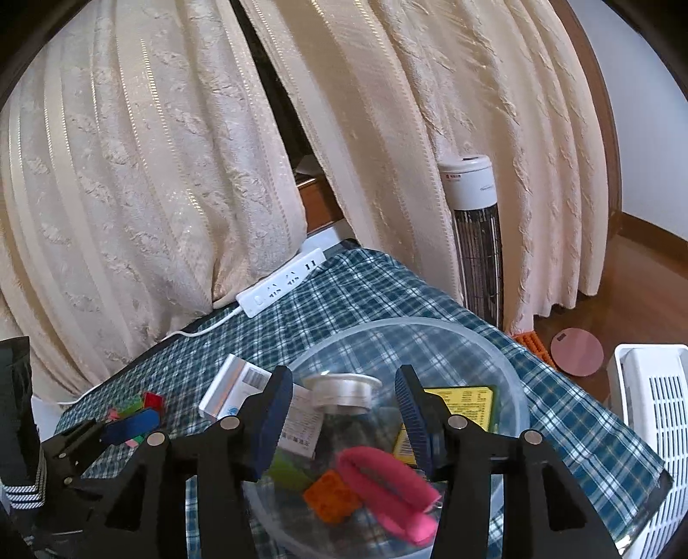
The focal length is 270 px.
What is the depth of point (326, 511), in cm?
14.0
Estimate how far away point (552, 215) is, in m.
0.70
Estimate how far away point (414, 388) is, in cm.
9.7
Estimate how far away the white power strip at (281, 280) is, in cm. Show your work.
Actual span ~ 18.6 cm
Endpoints: (242, 308), (323, 253)
Apparent span = sqrt((323 - 242)**2 + (308 - 253)**2) = 98 px
Distance from the camera = focal length * actual span / apparent span = 270 * 18.6 / 98 = 51.2 cm
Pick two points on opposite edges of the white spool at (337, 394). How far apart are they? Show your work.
Actual span ~ 5.1 cm
Endpoints: (311, 394), (373, 394)
Apparent span = 373 - 311 = 62 px
